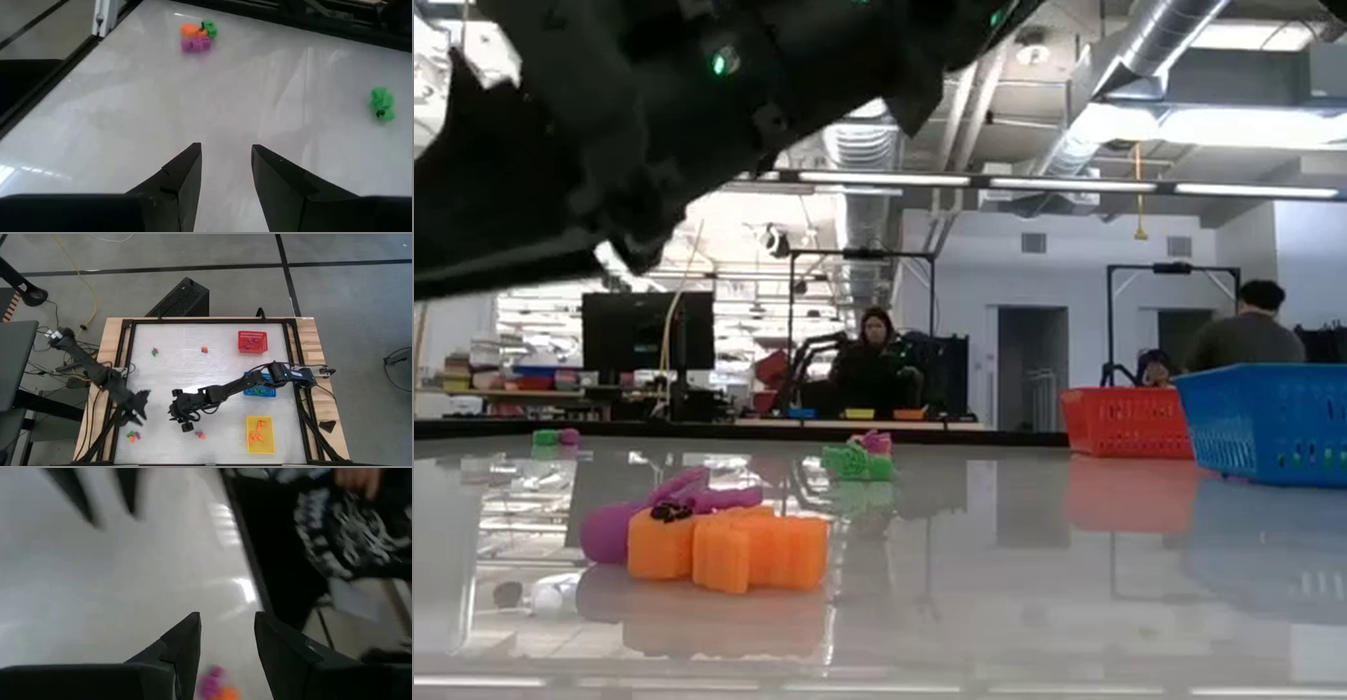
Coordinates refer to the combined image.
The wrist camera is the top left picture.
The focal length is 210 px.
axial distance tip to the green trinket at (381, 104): 100 mm
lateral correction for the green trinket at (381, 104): right
